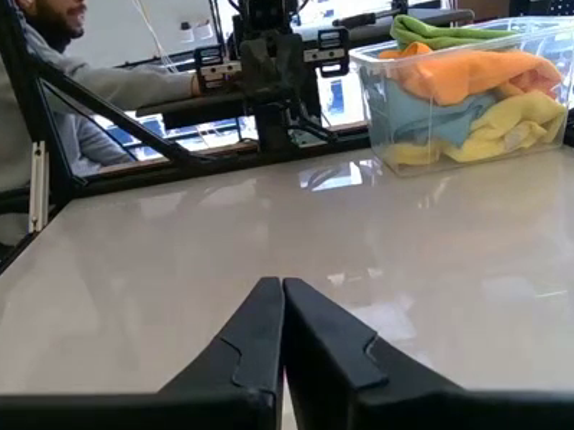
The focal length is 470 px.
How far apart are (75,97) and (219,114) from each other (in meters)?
0.420

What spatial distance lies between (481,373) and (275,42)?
391mm

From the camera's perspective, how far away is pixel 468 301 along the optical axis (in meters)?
0.368

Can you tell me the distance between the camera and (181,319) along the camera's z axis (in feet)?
1.287

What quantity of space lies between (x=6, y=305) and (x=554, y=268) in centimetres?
50.6

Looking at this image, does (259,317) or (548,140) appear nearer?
(259,317)

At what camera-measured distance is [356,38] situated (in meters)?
1.053

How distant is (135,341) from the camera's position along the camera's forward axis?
0.374 meters

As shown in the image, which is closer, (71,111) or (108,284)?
(108,284)

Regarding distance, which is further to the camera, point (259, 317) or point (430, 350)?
point (430, 350)

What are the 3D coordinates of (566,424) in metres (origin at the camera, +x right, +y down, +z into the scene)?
(0.021, 0.016, 0.038)

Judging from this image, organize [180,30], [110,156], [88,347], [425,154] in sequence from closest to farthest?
[88,347] < [425,154] < [110,156] < [180,30]

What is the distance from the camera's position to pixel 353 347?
0.236 feet

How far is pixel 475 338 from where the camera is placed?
33.0cm

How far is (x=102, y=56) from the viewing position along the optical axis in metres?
2.935

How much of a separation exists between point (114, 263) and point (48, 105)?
333mm

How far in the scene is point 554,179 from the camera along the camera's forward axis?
1.777 ft

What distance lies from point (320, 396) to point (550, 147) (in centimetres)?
64.9

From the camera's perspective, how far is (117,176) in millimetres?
765

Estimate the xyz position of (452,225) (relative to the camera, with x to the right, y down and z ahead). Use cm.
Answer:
(16.0, 1.0, 47.7)

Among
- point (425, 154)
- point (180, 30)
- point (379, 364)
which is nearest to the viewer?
point (379, 364)

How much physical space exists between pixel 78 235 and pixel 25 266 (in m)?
0.083

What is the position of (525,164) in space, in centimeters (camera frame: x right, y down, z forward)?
(28.4, -6.0, 59.2)
